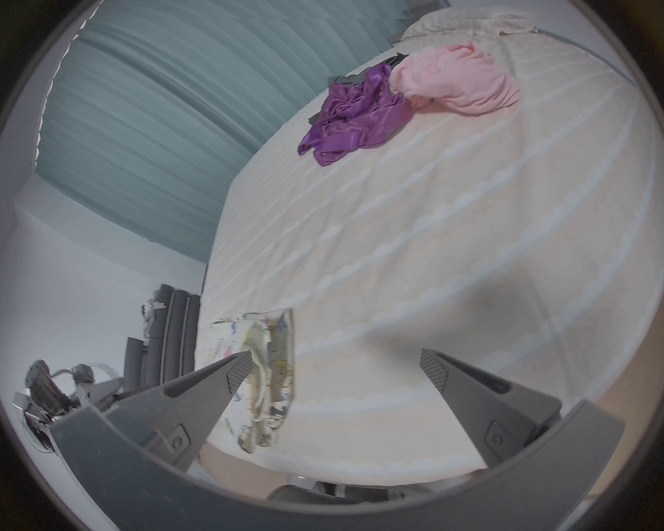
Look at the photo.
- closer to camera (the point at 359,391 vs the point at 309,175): point at 359,391
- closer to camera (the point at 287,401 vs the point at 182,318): point at 287,401
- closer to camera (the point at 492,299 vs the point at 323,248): point at 492,299
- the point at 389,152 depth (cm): 26.0
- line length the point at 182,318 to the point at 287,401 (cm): 201.1
